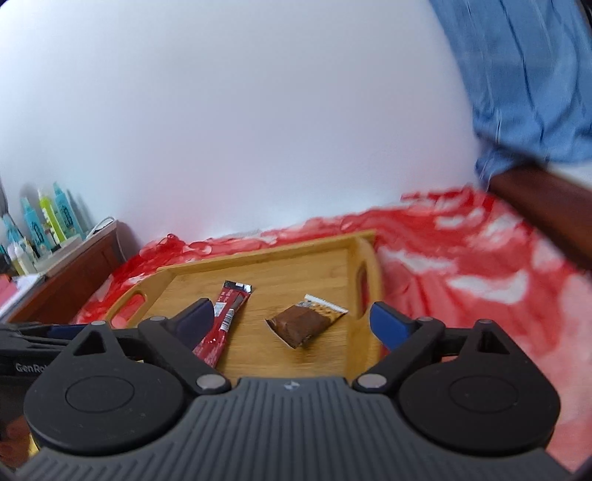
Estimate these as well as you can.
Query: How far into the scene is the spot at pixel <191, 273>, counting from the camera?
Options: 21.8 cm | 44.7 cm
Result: 44.7 cm
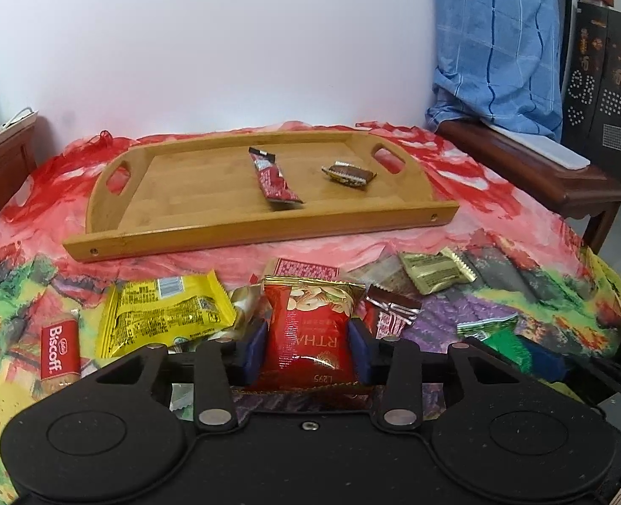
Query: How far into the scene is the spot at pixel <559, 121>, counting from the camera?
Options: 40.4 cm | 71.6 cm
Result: 71.6 cm
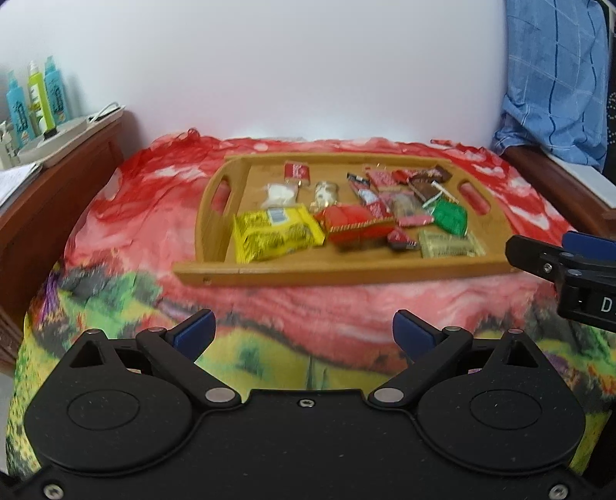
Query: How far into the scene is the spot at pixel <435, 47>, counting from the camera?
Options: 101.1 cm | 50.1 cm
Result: 50.1 cm
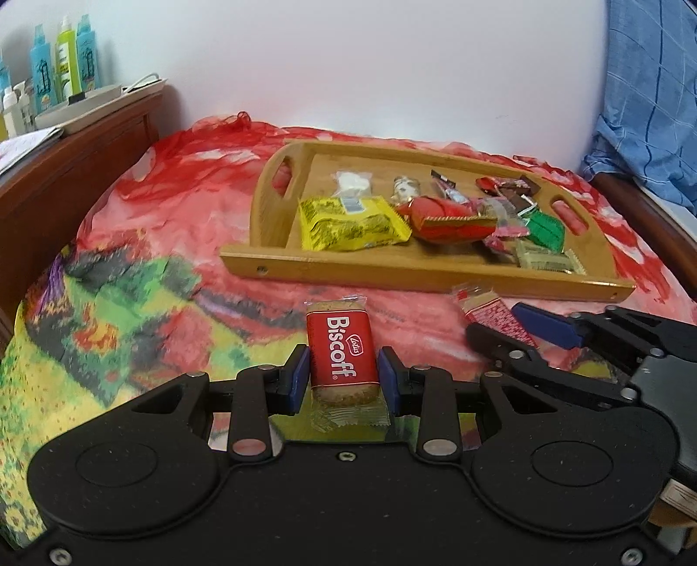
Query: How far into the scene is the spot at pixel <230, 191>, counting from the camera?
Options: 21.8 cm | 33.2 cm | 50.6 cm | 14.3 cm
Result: 33.2 cm
